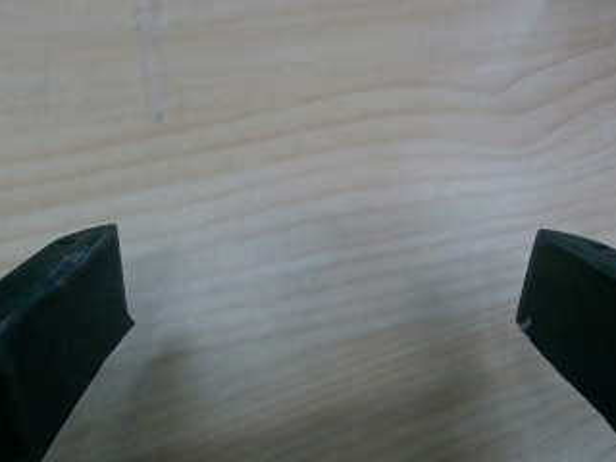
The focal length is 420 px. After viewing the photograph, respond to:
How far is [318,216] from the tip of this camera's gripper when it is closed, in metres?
0.02

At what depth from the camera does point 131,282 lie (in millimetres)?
115

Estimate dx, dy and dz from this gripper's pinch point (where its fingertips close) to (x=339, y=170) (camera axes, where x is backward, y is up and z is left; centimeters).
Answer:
(-2.2, 2.7, -0.7)

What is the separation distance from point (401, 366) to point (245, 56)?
0.12m

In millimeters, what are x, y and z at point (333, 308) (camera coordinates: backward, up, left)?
(-114, -21, -7)

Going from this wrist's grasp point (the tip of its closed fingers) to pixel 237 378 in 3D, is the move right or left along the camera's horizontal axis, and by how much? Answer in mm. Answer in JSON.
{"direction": "left", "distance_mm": 21}

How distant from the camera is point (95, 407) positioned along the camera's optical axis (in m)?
0.10

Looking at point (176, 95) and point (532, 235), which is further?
point (176, 95)

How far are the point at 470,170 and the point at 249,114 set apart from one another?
0.08m

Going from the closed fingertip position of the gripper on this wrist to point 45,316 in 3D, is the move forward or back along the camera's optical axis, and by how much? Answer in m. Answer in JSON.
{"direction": "back", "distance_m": 0.050}

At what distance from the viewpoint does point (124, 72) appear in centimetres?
15.6

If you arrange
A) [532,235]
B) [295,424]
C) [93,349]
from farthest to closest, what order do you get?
[532,235]
[295,424]
[93,349]

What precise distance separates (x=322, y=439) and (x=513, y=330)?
57 mm

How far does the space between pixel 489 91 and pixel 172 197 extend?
0.12 m

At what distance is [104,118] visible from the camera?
14.5cm

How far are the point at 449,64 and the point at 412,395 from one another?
12.2 centimetres

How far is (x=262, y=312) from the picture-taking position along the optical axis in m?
0.11

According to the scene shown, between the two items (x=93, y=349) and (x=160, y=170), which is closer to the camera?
(x=93, y=349)

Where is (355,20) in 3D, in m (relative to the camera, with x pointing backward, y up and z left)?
(-0.174, 0.087, -0.019)

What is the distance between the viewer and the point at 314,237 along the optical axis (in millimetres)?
124

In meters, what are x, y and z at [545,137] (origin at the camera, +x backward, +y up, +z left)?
(-0.145, 0.031, -0.080)

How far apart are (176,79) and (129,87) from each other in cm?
1.7

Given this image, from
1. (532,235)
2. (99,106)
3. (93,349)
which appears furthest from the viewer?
(99,106)

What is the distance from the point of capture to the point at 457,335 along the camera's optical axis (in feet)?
0.37

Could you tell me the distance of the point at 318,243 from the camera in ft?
0.40

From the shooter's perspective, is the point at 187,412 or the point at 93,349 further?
the point at 187,412

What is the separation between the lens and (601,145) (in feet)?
0.47
